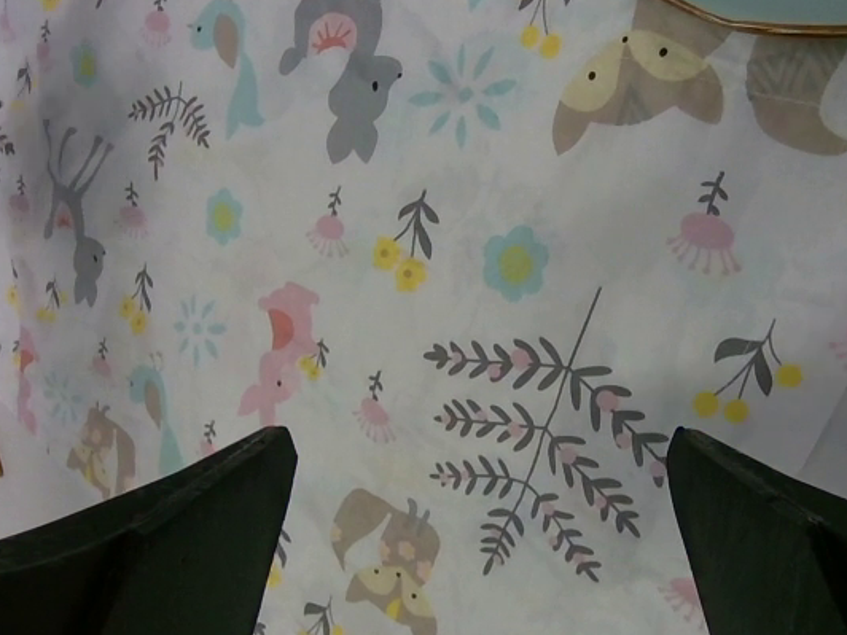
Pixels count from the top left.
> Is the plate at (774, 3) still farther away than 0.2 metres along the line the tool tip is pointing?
No.
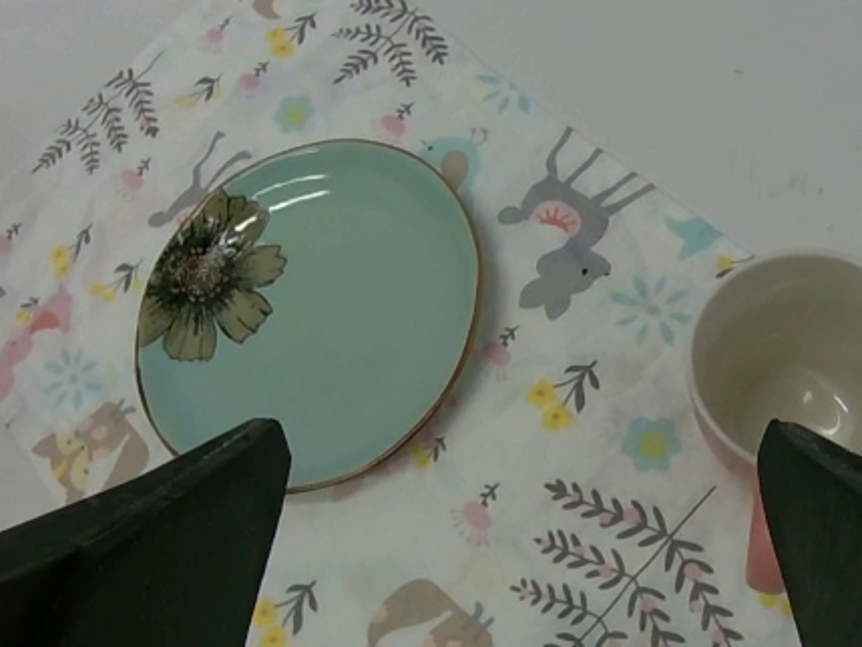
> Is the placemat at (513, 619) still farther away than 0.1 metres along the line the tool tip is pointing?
No.
